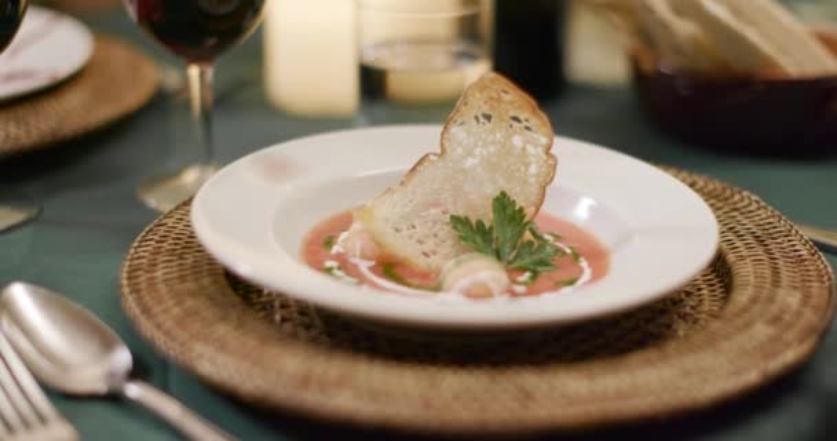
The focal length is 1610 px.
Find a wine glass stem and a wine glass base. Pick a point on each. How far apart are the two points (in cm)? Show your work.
Wine glass stem: at (201, 109), depth ≈ 101.7 cm
Wine glass base: at (174, 186), depth ≈ 100.1 cm
Offset in the image plane ≈ 5.1 cm
Depth offset = 101.7 - 100.1 = 1.6 cm
Total distance = √(offset in the image plane² + depth offset²) = √(5.1² + 1.6²) = 5.3 cm
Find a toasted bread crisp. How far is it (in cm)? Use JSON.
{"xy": [465, 175], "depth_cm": 81.4}
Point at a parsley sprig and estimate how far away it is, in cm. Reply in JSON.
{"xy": [508, 237], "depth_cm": 78.3}
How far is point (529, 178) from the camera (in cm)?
81.2
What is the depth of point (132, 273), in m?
0.777
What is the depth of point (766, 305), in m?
0.752
